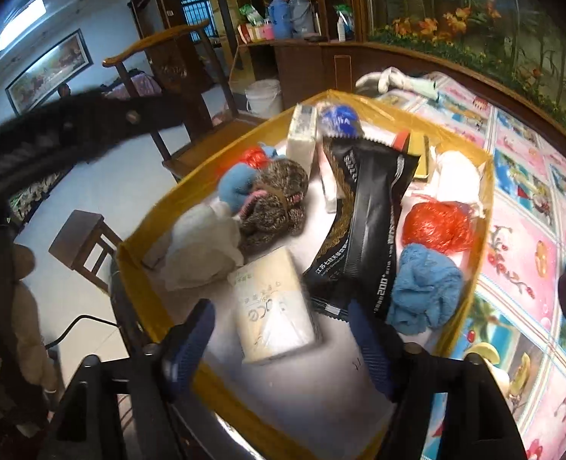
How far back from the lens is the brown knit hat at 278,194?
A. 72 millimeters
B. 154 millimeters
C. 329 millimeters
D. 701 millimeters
B

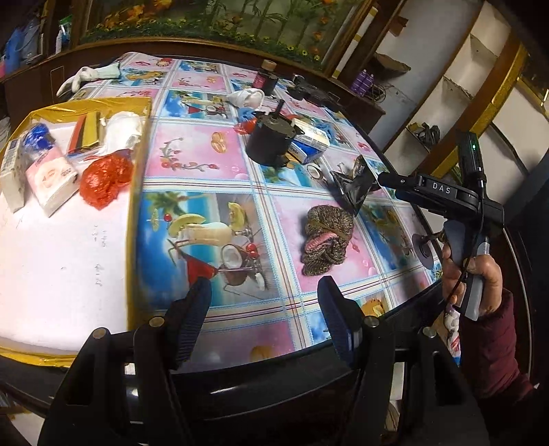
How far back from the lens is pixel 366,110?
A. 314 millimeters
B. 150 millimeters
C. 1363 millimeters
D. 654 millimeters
C

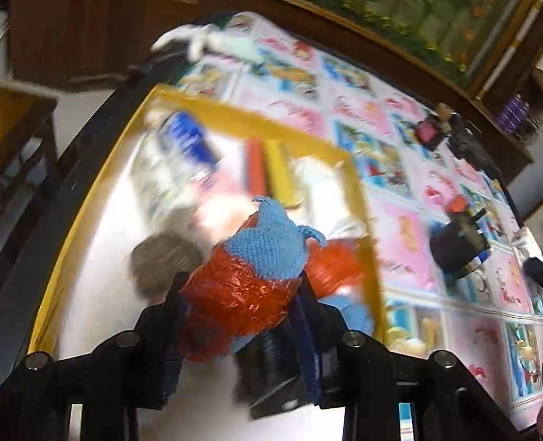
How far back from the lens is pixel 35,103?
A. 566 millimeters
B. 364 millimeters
A

